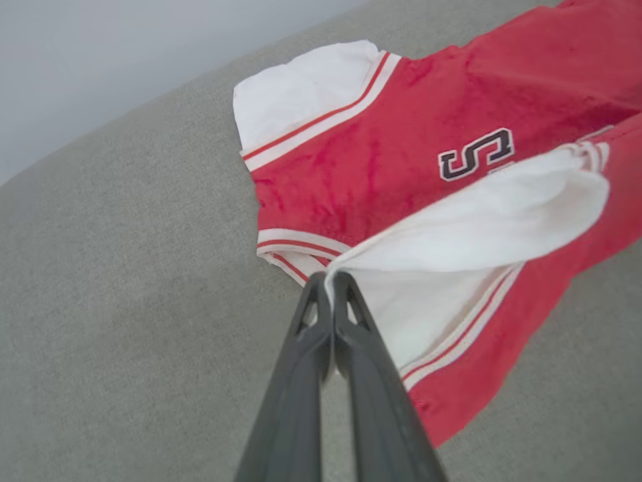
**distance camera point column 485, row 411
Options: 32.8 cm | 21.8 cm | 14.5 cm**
21.8 cm

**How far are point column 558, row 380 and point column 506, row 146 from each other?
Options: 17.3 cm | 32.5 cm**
17.3 cm

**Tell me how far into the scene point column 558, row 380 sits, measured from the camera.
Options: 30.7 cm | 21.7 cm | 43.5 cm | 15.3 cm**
21.7 cm

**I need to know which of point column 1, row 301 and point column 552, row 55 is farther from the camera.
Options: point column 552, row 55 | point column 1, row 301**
point column 1, row 301

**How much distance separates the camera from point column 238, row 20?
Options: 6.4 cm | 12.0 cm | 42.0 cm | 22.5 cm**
42.0 cm

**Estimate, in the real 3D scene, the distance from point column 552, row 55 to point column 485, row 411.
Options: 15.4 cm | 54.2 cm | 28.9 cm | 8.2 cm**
28.9 cm

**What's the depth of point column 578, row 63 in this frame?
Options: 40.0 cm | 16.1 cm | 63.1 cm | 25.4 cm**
25.4 cm

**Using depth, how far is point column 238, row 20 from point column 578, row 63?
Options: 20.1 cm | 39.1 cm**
39.1 cm

